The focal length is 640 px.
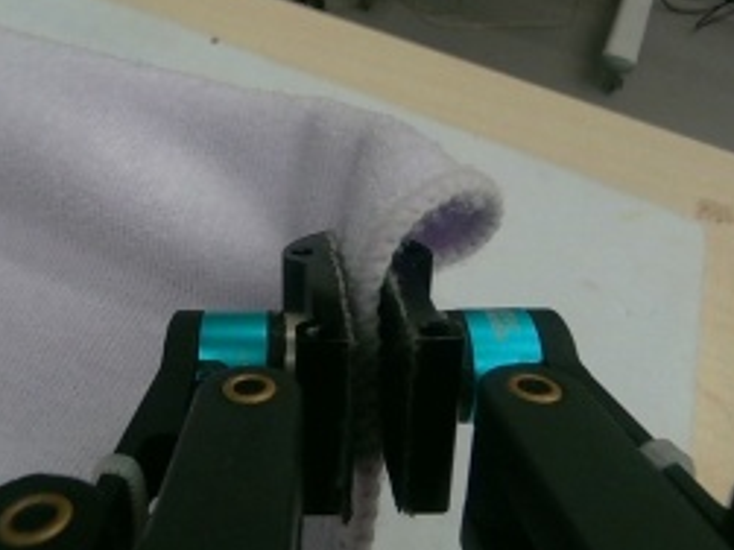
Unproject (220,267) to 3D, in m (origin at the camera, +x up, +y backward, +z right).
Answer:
(0.002, -0.147, -0.035)

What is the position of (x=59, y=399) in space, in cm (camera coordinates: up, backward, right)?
(-2.9, -14.2, -7.2)

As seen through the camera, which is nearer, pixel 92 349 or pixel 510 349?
pixel 510 349

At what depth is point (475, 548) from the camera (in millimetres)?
74

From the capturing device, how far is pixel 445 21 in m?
1.507

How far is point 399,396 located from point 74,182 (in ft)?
0.341

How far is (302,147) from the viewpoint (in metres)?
0.140

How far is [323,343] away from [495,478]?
2.4 centimetres

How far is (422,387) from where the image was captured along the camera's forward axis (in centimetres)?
7.8

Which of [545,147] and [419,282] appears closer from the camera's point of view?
[419,282]

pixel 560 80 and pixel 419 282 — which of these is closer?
pixel 419 282

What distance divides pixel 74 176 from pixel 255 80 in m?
0.111

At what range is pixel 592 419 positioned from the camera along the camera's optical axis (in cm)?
6.7

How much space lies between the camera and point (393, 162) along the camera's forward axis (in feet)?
0.373

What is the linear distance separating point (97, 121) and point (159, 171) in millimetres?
20

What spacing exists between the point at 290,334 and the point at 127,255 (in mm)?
86

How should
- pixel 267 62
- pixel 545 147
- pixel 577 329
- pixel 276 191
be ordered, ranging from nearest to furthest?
1. pixel 276 191
2. pixel 577 329
3. pixel 267 62
4. pixel 545 147

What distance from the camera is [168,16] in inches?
11.16

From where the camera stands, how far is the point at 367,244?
97mm

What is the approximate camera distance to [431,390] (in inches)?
3.10

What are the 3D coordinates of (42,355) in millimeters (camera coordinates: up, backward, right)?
(-20, -146, -79)

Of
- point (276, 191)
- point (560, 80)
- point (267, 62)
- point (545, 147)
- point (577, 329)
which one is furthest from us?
point (560, 80)

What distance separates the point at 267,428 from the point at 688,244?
0.203m
